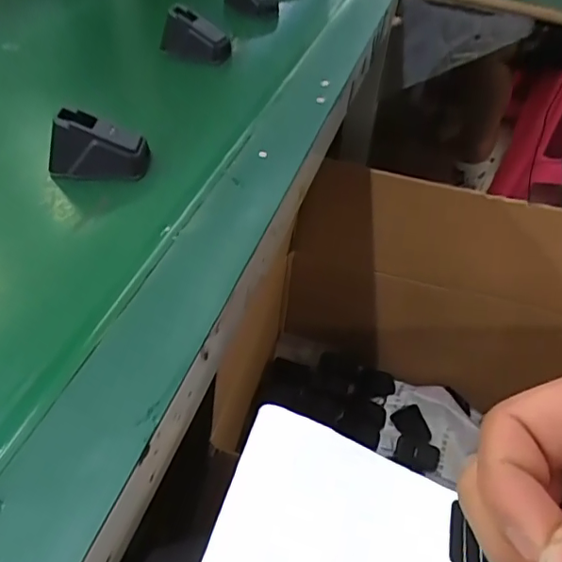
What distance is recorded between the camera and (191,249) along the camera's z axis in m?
0.35

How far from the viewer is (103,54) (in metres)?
1.01

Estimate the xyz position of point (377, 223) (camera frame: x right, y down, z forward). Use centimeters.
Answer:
(14.1, -8.3, 77.4)

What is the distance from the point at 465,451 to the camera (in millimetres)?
865

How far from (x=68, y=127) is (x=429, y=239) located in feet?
1.70

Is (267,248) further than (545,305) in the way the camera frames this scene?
No

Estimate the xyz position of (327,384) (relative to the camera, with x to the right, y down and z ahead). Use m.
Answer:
(0.085, 0.189, 0.970)

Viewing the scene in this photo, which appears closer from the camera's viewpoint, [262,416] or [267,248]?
[262,416]

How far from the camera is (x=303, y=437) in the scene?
294 millimetres

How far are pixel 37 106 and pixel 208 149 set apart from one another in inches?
14.72

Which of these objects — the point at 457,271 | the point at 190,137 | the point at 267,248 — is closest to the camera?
the point at 267,248

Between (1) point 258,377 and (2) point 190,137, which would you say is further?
(2) point 190,137

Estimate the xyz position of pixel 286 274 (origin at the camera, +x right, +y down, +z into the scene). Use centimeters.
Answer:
(0.8, -1.0, 86.7)

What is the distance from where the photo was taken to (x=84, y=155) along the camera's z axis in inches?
15.22

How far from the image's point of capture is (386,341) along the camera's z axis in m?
0.93

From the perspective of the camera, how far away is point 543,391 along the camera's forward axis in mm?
153

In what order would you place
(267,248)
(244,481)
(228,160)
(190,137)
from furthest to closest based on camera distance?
1. (190,137)
2. (228,160)
3. (267,248)
4. (244,481)

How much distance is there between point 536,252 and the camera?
712 millimetres

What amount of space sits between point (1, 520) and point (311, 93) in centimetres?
42.8

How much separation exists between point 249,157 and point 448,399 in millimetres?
640

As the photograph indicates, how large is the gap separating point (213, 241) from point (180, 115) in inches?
30.60

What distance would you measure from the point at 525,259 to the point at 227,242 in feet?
1.70

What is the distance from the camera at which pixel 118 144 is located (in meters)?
0.39
